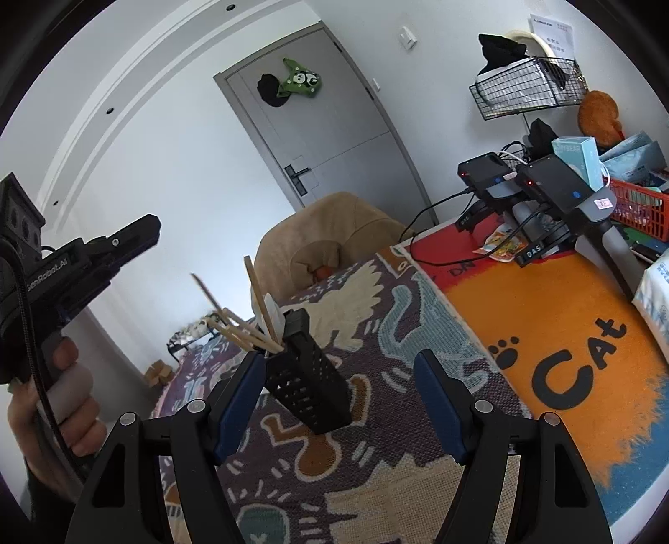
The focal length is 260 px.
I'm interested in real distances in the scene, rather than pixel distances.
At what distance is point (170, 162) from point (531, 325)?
215.7 centimetres

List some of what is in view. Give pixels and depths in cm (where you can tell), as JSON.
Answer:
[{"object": "patterned rug", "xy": [376, 318], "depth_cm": 38.7}, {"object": "white spoon", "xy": [274, 314], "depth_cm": 22.6}, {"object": "tan cushion chair", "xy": [335, 234], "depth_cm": 74.3}, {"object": "red basket", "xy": [636, 209]}, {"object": "orange cat mat", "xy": [577, 347]}, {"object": "wire rack", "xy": [527, 88]}]

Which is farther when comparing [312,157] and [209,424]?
[312,157]

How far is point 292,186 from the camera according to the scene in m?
1.629

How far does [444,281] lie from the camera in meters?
0.383

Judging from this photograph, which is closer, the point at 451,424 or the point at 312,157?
the point at 451,424

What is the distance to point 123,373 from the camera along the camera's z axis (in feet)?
6.367

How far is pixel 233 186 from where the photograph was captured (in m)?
1.599

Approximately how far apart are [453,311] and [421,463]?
0.656 ft

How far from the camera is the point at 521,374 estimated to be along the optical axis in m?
0.193

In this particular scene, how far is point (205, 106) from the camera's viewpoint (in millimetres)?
1309

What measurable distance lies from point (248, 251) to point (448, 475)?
1876 mm

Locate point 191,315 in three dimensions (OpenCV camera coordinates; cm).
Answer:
(-130.9, 24.1, 202.7)

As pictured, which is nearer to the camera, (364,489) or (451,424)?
(451,424)

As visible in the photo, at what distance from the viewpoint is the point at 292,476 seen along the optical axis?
0.219m

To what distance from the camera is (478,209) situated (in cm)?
35.3

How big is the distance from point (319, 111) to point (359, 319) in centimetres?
158.0

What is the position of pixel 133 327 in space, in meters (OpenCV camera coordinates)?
(-2.153, 0.407, 2.055)
